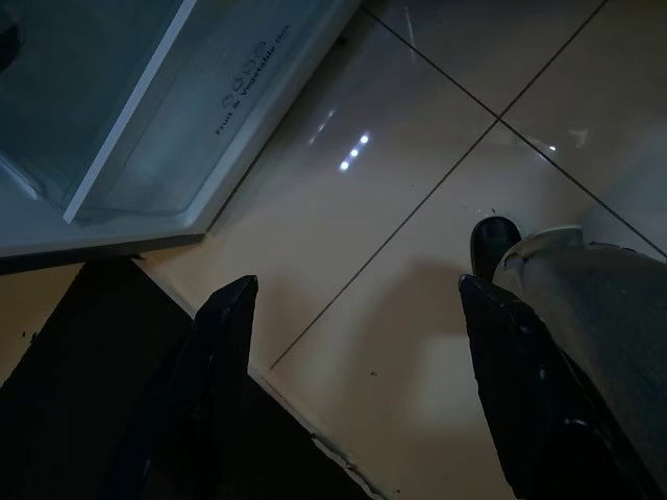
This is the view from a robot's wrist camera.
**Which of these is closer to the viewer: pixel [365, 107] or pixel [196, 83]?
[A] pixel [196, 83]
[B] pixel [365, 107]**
A

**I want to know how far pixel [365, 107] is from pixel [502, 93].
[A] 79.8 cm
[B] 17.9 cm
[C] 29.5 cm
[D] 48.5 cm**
B

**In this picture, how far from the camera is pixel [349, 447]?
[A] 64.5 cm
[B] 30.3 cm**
A

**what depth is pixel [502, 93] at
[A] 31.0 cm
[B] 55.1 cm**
B

